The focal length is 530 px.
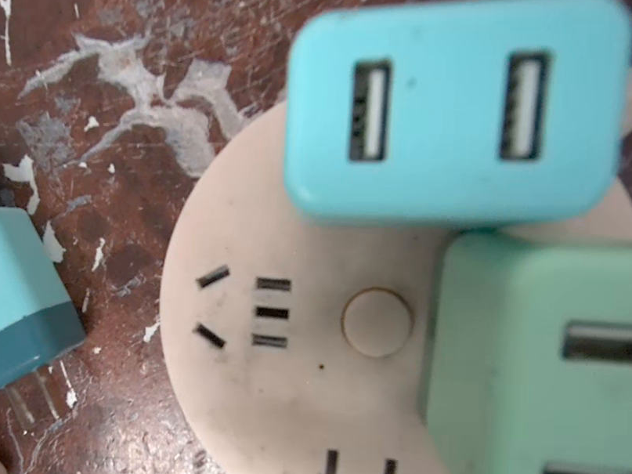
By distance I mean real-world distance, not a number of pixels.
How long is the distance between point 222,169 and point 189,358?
0.142 feet

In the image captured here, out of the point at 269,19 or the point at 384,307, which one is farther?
the point at 269,19

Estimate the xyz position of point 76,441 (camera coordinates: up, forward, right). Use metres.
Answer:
(-0.063, 0.157, -0.078)

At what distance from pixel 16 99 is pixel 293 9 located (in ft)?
0.279

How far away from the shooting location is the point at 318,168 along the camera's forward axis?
79mm

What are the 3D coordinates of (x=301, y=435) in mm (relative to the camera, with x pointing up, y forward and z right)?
(-44, 127, -4)

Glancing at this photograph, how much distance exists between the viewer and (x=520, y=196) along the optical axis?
7.9 centimetres

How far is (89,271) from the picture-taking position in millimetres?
154

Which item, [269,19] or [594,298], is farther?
[269,19]

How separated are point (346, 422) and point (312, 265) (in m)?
0.035

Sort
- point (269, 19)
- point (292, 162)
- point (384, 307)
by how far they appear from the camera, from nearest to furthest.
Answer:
1. point (292, 162)
2. point (384, 307)
3. point (269, 19)

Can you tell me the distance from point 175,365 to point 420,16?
0.087 meters

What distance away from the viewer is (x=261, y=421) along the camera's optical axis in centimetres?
12.7

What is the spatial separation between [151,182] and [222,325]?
51mm

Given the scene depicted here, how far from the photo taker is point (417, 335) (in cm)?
12.5

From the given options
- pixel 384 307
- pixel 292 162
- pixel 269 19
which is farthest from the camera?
pixel 269 19

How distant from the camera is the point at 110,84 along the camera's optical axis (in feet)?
0.496

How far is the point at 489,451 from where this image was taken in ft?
0.268

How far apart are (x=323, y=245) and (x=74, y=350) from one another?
89 millimetres

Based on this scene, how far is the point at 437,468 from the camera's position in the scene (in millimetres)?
127

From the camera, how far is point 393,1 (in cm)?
15.1

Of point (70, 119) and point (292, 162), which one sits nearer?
point (292, 162)

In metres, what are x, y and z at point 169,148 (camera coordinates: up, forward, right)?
(0.024, 0.152, -0.043)
